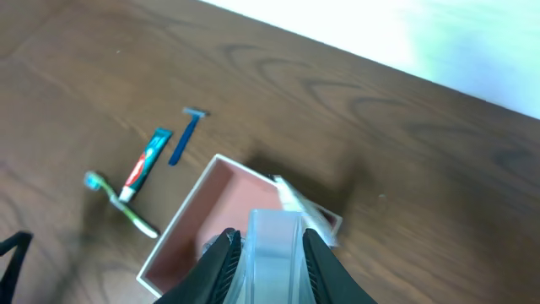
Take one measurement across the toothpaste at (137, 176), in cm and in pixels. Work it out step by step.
Actual span ≈ 14.8 cm
Edges: (122, 202), (165, 130)
Span in pixels = √((165 - 122)² + (202 - 130)²) = 84 px
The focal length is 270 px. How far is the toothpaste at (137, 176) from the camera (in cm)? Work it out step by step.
Distance = focal length · actual span / span in pixels = 270 · 14.8 / 84 = 47.6 cm
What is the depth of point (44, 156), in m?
0.548
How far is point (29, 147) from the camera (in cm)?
56.3
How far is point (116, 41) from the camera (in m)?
0.645
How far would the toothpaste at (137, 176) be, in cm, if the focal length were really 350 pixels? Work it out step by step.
Distance = focal length · actual span / span in pixels = 350 · 14.8 / 84 = 61.7 cm
